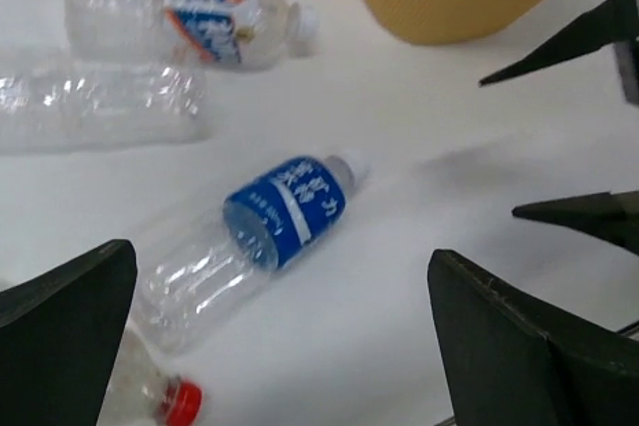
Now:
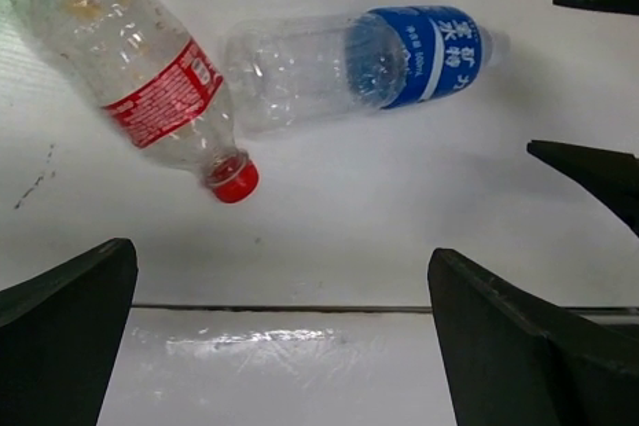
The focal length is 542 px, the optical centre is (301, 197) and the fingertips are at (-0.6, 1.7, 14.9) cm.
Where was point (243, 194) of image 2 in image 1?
[194, 411]
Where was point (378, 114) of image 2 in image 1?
[281, 274]
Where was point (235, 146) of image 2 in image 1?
[161, 373]
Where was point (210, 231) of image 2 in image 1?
out of view
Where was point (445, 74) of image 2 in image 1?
[308, 211]
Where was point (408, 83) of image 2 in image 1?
[276, 238]
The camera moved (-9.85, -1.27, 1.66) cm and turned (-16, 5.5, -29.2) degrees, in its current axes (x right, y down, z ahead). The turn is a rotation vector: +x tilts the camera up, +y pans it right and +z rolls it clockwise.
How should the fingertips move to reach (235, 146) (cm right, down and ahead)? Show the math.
Same point in image 1: (161, 373)
Lens distortion: small
Without the rotation = (161, 373) rotated by (16, -5.5, 29.2) degrees = (80, 123)
Shift in x = 80 - 235 = -155 px
Pixels from centre = 80 - 301 = -221 px
Depth = (focal length * move right - pixels from centre * move ahead) / shift = (542 * (-9.85) - (-221) * 1.66) / (-155) = (-5338.7 - (-366.86)) / (-155) = -4971.84 / (-155) = 32.1 cm
Right of the camera = (x - centre x) * depth / focal length = (235 - 301) * 32.1 / 542 = -3.9 cm
Down from the camera = (y - centre y) * depth / focal length = (146 - 197) * 32.1 / 542 = -3.0 cm
From the fingertips = (right, down, depth) - fingertips = (-3.9, -3.0, 32.1) - (-0.6, 1.7, 14.9) = (-3.3, -4.7, 17.2) cm
Between the fingers? no
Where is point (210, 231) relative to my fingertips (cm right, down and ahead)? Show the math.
Same point in image 1: out of view, so can't triangulate
Depth by eye: about 34.4 cm
Right of the camera = (x - centre x) * depth / focal length = (210 - 301) * 34.4 / 542 = -5.8 cm
Down from the camera = (y - centre y) * depth / focal length = (231 - 197) * 34.4 / 542 = 2.2 cm
From the fingertips = (right, down, depth) - fingertips = (-5.8, 2.2, 34.4) - (-0.6, 1.7, 14.9) = (-5.2, 0.5, 19.5) cm
Between the fingers? no
